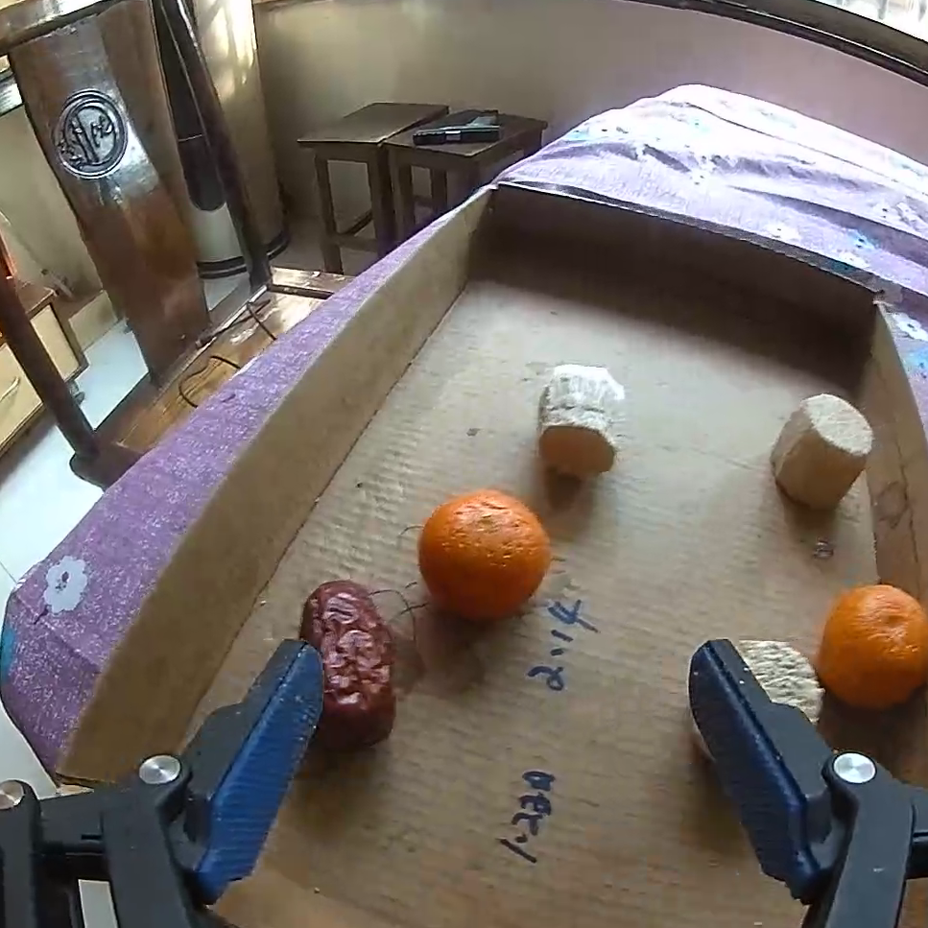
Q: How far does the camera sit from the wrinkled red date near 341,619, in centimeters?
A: 13.6
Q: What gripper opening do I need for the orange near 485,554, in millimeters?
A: 34
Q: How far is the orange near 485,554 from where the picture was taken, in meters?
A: 0.147
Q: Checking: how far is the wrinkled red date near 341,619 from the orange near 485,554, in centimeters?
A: 3.9
